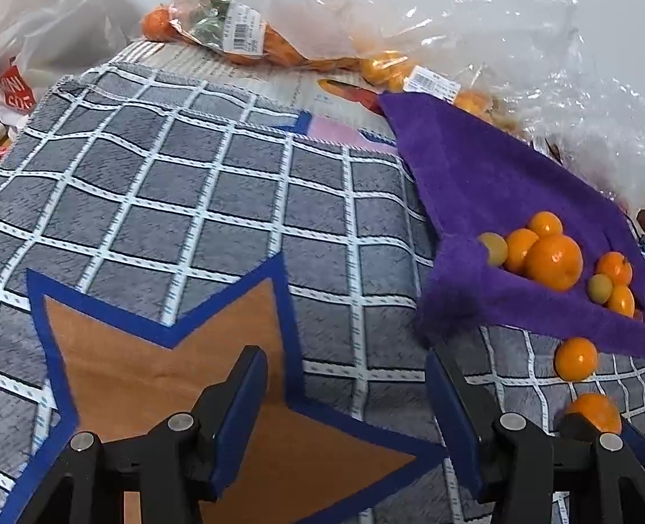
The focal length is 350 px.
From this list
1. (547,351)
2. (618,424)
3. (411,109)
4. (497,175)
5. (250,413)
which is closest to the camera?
(250,413)

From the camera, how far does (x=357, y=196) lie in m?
0.219

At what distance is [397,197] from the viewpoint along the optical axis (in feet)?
0.732

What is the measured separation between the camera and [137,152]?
0.608ft

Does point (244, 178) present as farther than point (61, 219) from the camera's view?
Yes

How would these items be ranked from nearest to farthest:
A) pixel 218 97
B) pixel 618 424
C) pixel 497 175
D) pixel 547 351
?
pixel 618 424 < pixel 547 351 < pixel 218 97 < pixel 497 175

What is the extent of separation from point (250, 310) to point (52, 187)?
0.433 ft

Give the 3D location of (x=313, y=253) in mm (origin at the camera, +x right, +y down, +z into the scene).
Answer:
(-5, -4, 184)

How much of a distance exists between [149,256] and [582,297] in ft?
1.062

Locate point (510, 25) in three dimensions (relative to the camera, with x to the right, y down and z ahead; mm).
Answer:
(209, -273, 292)

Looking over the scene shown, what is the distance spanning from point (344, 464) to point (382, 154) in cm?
20.9

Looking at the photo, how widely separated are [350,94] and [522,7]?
230 millimetres

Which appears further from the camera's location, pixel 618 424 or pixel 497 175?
pixel 497 175

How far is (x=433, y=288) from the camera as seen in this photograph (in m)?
0.156

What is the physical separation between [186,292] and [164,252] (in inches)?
1.00

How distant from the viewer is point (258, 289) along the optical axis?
0.159 meters

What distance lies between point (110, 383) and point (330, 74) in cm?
34.4

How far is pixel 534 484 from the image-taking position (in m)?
0.050

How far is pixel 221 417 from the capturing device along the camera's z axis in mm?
78

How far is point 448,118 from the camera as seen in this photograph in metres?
0.288

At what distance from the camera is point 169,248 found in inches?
6.21

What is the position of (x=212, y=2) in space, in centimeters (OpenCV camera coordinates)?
(-9.9, -22.2, 23.2)
